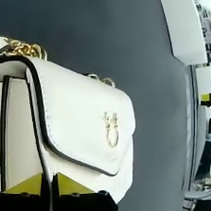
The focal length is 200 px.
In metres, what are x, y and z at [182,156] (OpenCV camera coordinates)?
(0.387, 0.241, 0.913)

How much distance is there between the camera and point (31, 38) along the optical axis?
20.2 centimetres

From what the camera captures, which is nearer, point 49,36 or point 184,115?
point 49,36

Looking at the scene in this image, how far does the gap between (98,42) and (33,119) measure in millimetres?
238

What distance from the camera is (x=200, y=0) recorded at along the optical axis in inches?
180.04

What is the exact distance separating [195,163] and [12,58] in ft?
5.480

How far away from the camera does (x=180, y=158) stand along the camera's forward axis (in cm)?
87.4

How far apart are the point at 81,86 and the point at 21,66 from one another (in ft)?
0.152

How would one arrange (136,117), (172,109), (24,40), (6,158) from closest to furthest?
(6,158) < (24,40) < (136,117) < (172,109)

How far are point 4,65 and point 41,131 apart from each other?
0.155 ft

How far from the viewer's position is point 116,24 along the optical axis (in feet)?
1.255

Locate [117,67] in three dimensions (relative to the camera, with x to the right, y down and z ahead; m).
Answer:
(0.024, -0.069, 0.366)

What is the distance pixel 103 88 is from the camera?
168mm

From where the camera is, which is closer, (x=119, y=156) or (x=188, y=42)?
(x=119, y=156)

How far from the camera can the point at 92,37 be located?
0.302 m

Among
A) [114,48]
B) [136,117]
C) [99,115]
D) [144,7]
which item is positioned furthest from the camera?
[144,7]

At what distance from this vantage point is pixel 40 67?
0.115 m

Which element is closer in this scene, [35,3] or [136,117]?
[35,3]

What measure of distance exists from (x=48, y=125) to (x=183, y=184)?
3.659 feet

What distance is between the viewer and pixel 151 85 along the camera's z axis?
526 mm

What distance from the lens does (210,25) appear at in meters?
4.873

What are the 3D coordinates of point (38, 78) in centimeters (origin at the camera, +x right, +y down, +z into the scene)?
(-3.9, -1.6, 11.1)

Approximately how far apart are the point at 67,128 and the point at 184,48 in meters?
0.783
